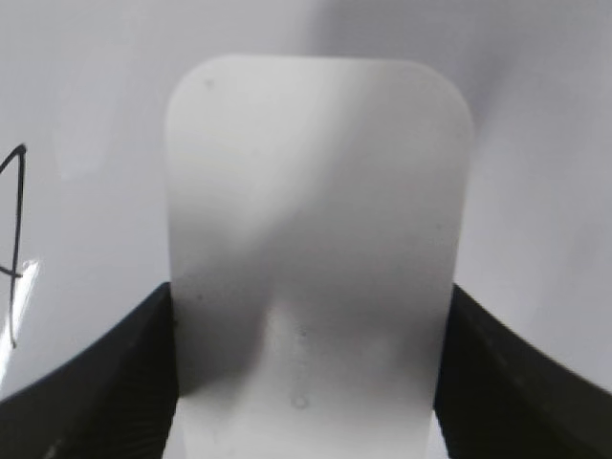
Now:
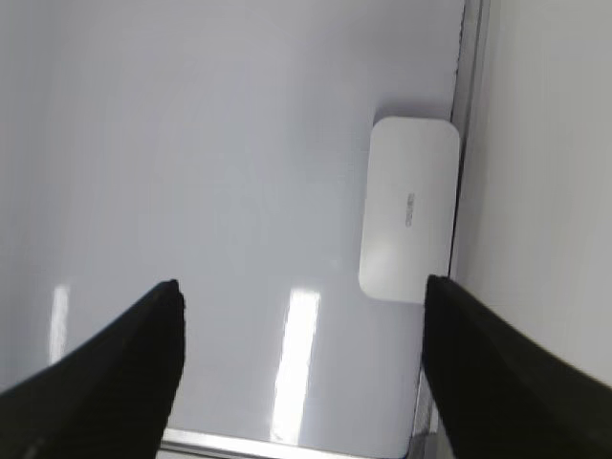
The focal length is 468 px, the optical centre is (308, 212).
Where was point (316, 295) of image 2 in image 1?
out of view
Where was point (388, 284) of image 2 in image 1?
out of view
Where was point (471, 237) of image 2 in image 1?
out of view
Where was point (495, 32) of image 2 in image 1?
out of view
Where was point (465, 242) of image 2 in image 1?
out of view
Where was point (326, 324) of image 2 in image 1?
out of view
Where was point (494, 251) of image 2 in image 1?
out of view
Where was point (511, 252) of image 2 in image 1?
out of view
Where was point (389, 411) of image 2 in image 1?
out of view
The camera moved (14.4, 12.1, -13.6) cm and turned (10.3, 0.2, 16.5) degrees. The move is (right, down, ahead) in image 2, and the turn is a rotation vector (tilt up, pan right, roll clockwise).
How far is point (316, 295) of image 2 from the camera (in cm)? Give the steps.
In image 1: out of view, so can't triangulate
Depth ~ 35.8 cm
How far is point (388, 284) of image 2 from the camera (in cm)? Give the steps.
In image 1: out of view, so can't triangulate
Depth ~ 34.7 cm
